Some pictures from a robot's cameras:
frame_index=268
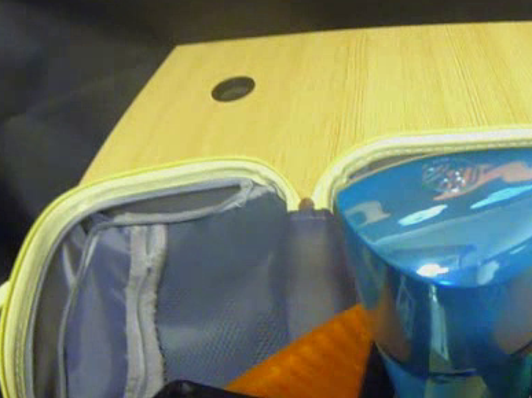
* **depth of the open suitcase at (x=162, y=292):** 31.4 centimeters
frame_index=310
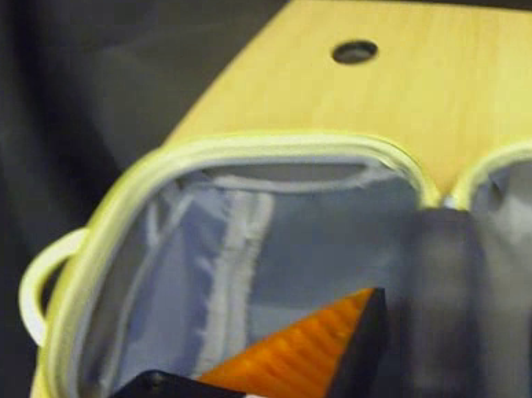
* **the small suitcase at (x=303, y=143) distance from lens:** 32.7 centimeters
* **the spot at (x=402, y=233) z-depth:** 26.8 centimeters
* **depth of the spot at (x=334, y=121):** 43.5 centimeters
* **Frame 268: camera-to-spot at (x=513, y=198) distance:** 7.3 centimeters
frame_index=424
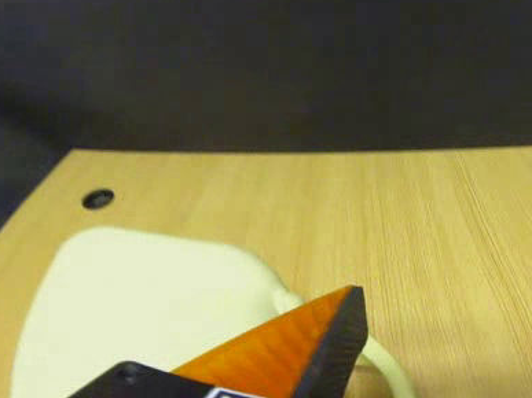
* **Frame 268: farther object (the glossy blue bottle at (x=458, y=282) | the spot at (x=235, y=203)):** the spot at (x=235, y=203)
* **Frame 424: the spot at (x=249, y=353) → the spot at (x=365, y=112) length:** 52.4 centimeters
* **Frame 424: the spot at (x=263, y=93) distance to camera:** 61.1 centimeters
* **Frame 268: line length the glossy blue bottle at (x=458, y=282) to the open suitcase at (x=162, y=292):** 27.7 centimeters
